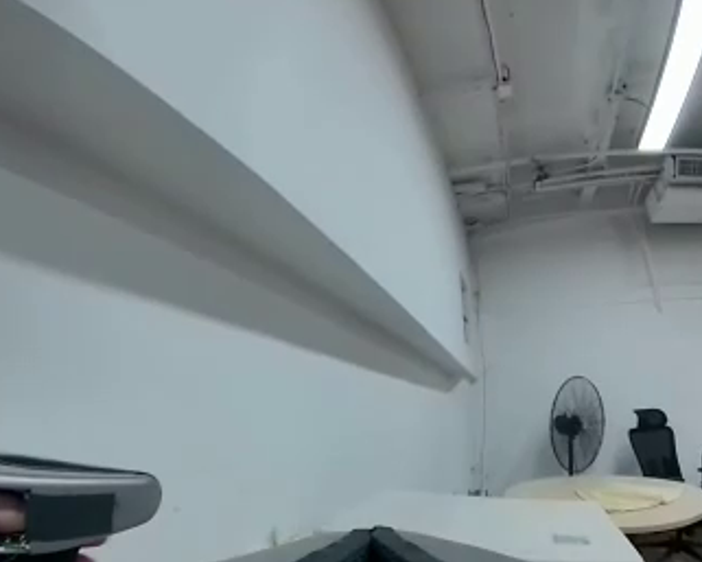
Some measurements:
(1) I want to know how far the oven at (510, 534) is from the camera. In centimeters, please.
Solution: 31.8 centimeters
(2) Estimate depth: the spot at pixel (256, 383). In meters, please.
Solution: 0.589 meters
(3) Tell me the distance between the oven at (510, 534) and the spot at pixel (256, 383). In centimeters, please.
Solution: 49.4 centimeters
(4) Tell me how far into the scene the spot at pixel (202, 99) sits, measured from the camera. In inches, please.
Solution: 14.4 inches
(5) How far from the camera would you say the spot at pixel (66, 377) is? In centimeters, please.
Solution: 30.6 centimeters
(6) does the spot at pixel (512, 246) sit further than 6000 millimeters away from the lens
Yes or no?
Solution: no
